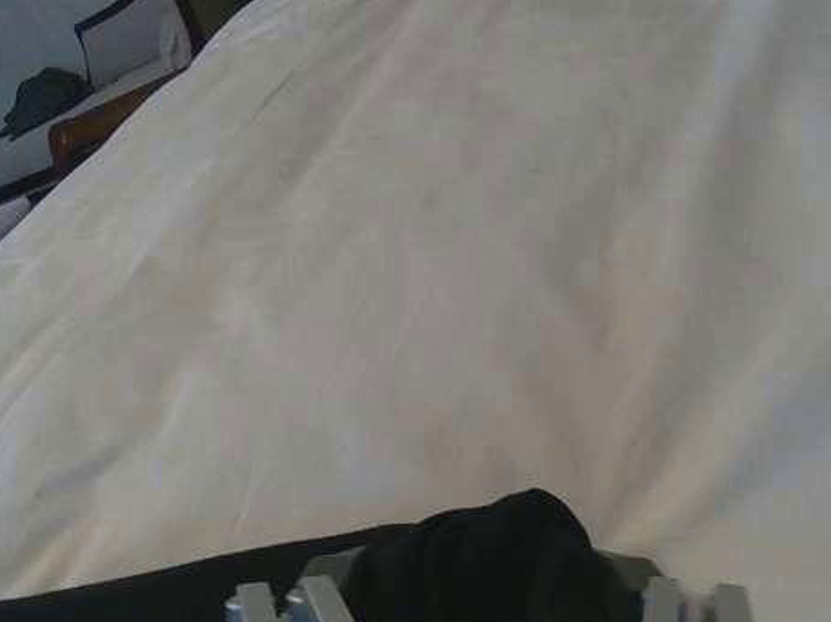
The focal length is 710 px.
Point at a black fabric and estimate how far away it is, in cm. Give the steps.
Location: (55, 91)
Edge pixels: (3, 118), (79, 76)
Size in pixels = sqrt((79 - 3)**2 + (118 - 76)**2) = 87 px
Real size ~ 40.3 cm
Distance from the camera = focal length * real size / size in pixels = 710 * 40.3 / 87 = 328.9 cm
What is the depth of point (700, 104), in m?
0.330
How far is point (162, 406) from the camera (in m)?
0.335
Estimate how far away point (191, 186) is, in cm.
54.7
